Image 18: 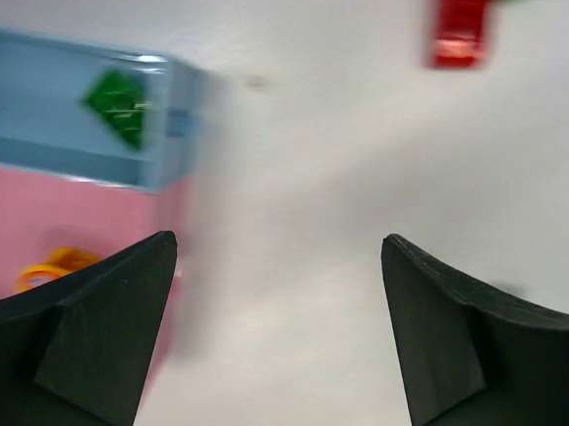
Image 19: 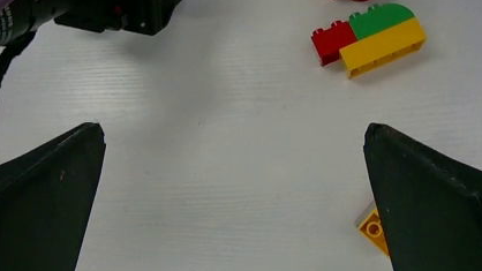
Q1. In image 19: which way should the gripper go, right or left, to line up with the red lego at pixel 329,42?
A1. right

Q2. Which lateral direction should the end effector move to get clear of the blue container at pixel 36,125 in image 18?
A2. right

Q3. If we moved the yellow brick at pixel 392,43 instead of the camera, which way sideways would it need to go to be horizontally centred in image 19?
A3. left

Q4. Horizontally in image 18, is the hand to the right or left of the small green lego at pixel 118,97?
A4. right

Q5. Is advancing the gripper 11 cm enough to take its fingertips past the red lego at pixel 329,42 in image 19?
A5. No.

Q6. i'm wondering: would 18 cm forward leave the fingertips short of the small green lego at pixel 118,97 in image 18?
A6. No.

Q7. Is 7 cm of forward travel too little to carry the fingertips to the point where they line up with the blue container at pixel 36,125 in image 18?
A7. Yes.

